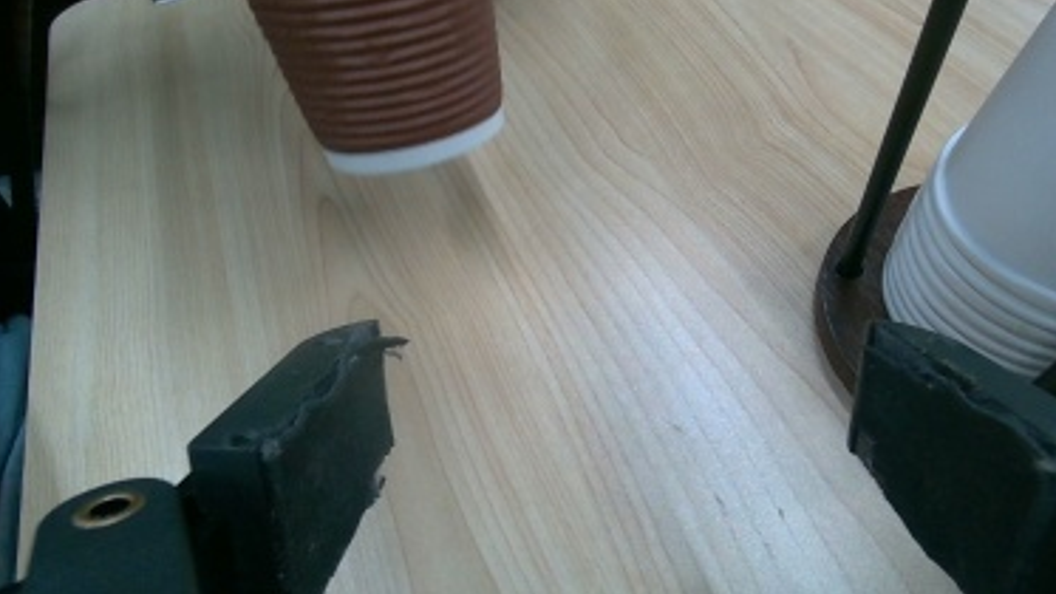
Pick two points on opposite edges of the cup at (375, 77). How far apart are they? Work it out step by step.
True size ≈ 6.2 cm
Endpoints: (287, 77), (499, 77)
Apparent size = 499 - 287 = 212 px
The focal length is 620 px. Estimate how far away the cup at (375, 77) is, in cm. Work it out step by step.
Depth = focal length × true size / apparent size = 620 × 6.2 / 212 = 18.1 cm
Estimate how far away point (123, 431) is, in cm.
21.7
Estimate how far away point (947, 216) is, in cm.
15.6
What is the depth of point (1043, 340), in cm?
14.8
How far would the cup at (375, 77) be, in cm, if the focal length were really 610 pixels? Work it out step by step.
Depth = focal length × true size / apparent size = 610 × 6.2 / 212 = 17.8 cm
